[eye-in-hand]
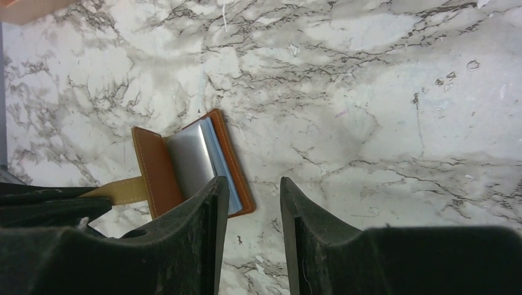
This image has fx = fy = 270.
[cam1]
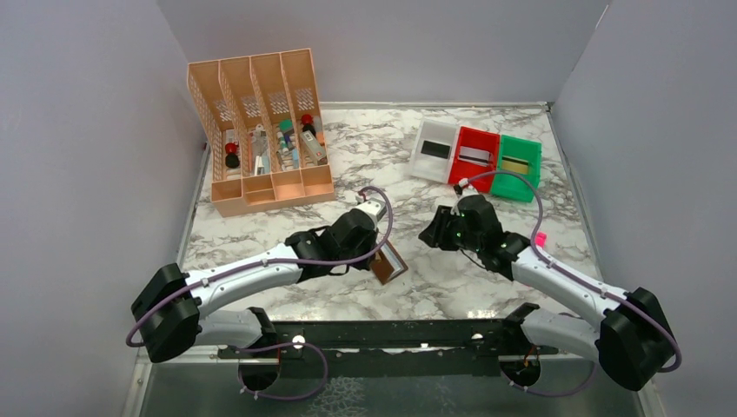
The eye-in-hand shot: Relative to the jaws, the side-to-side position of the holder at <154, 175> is 91 mm left.
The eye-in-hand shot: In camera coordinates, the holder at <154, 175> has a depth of 237 mm.
